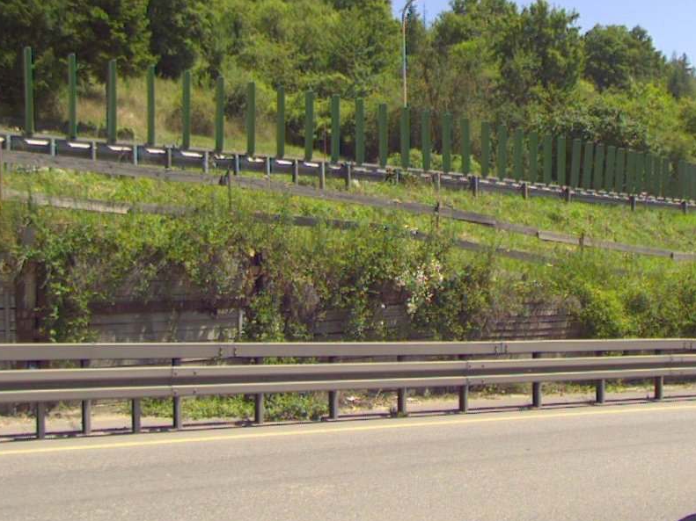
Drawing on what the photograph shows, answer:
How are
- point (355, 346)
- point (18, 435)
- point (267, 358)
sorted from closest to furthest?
point (18, 435)
point (267, 358)
point (355, 346)

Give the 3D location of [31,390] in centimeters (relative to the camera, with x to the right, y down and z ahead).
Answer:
(-311, 123, 840)

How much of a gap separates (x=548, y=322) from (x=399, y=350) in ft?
15.6

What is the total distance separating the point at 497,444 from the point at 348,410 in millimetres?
2616

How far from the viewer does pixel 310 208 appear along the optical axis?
47.9 ft

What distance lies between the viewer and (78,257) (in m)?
10.2

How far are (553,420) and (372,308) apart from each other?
340 centimetres

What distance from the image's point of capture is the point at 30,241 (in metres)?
10.0

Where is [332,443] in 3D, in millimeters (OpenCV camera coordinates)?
(-153, 1712, 8356)

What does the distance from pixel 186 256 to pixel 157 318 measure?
2.77 feet

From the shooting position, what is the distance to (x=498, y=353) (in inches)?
456

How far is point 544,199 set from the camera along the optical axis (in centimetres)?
2126

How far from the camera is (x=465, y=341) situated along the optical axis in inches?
453

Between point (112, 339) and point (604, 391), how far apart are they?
7909 mm

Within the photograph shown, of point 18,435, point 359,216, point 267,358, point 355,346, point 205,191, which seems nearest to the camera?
point 18,435

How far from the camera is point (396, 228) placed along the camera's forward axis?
43.0ft

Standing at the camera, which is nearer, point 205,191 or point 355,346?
point 355,346

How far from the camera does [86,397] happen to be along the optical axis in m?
10.2

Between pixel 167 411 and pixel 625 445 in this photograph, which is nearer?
pixel 625 445

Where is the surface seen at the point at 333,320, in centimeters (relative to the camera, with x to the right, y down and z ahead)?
(-21, 83, 1237)

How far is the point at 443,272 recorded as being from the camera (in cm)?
1322

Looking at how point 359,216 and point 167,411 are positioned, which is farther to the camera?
point 359,216

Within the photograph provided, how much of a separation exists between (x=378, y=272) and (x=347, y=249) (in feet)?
2.36
